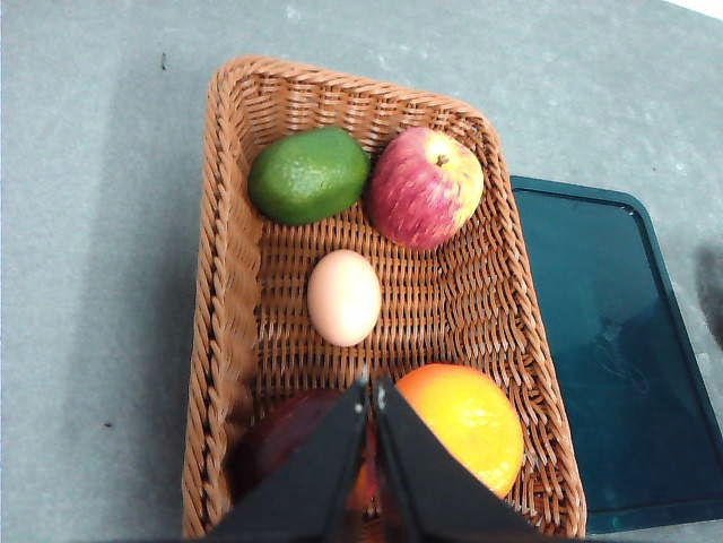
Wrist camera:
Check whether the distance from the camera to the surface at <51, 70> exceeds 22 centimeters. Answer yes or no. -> yes
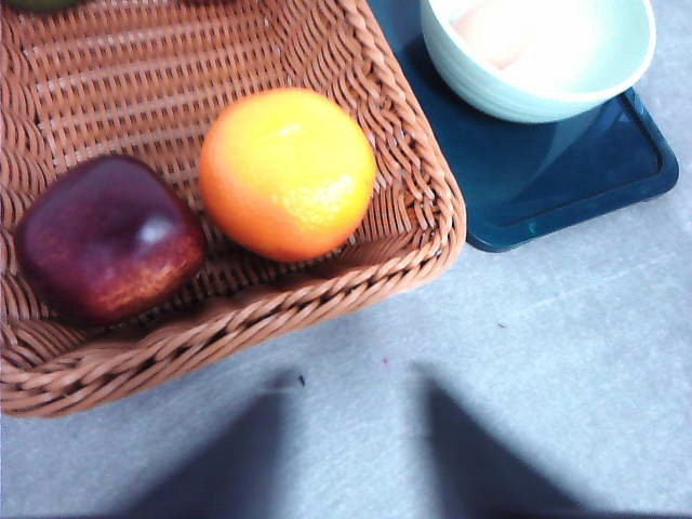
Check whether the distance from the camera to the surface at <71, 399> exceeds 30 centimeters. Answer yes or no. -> no
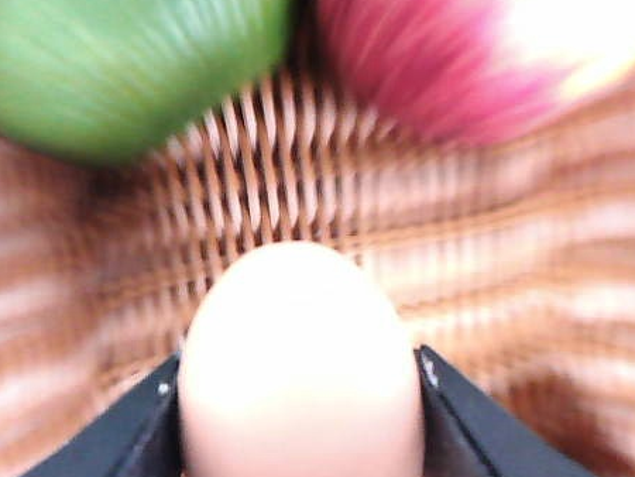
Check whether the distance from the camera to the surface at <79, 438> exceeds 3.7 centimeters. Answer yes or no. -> yes
